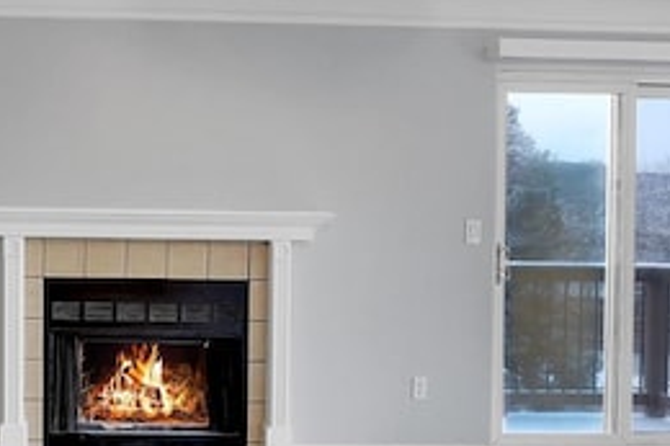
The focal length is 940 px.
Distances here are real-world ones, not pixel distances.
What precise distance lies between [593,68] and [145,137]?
237 cm

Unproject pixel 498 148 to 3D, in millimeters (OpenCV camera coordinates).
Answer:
(817, -382, 5152)

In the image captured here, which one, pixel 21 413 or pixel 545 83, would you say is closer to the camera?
pixel 21 413

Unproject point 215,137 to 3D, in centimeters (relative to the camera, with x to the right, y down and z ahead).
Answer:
(-62, -43, 477)

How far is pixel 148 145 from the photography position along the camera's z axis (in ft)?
15.4

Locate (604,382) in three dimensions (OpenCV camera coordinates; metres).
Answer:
(1.39, 0.86, 5.32)

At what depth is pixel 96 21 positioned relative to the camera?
15.2 feet

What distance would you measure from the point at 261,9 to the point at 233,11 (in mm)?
143

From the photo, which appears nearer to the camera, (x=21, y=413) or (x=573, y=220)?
(x=21, y=413)

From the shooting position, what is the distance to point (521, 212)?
526 centimetres

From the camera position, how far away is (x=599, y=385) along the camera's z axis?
5.32 meters

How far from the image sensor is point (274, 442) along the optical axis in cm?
471

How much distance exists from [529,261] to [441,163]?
0.73 metres

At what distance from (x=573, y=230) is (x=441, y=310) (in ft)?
2.84

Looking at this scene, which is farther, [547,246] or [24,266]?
[547,246]

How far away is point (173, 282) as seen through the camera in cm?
472

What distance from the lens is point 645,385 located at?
545 centimetres

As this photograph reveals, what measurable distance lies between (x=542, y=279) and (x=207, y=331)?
182 cm

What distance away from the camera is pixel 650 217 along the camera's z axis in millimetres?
5463

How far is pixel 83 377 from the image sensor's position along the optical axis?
4696mm

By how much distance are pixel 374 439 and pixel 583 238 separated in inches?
61.2
